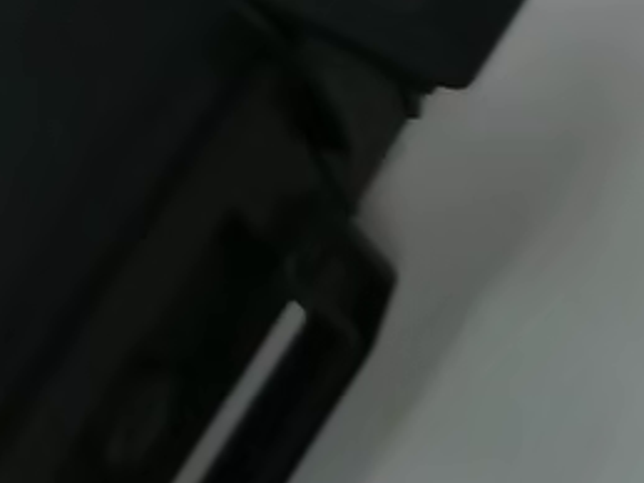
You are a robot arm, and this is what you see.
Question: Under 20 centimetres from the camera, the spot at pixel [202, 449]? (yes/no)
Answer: no

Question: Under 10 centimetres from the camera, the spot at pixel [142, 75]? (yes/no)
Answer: no

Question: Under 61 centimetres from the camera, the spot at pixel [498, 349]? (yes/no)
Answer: yes

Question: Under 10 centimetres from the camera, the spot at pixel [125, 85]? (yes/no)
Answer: no

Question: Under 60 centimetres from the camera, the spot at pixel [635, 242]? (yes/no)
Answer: yes

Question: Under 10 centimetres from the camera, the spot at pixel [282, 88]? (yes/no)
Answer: no

